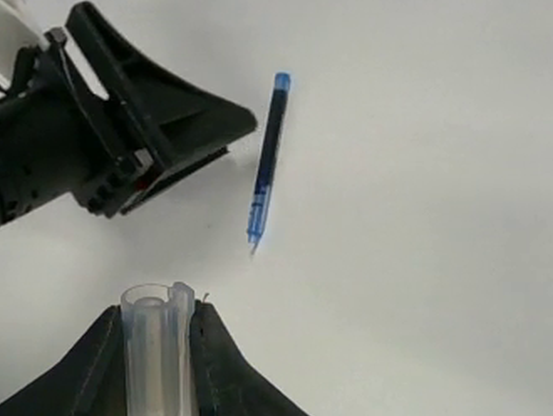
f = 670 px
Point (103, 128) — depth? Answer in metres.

approx. 0.321 metres

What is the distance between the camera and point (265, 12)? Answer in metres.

approx. 0.473 metres

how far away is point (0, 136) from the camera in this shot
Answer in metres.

approx. 0.300 metres

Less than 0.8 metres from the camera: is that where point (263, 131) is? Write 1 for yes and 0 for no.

1

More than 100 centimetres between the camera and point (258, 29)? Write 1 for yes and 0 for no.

0

